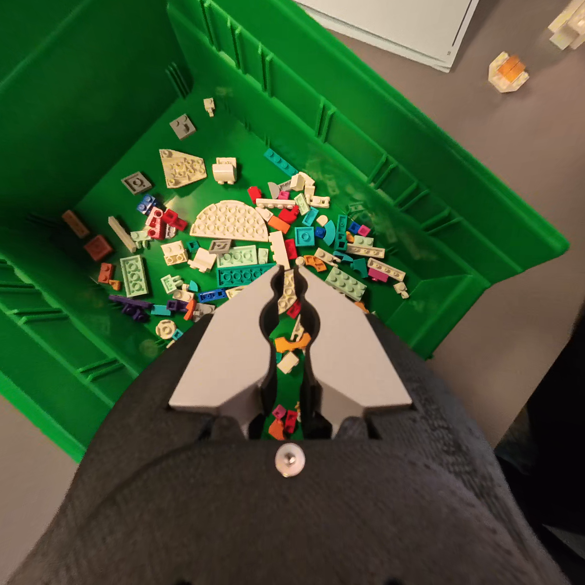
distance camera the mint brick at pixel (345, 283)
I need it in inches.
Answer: That's 8.0 in.
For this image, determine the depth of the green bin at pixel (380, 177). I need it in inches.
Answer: Close to 6.1 in.
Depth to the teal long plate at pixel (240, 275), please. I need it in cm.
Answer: The camera is 19.8 cm from the teal long plate at pixel (240, 275).
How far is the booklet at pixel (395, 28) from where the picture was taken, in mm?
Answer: About 215 mm.
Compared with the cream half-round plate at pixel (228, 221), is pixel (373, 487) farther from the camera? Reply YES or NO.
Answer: NO
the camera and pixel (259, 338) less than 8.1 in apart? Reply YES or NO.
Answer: YES
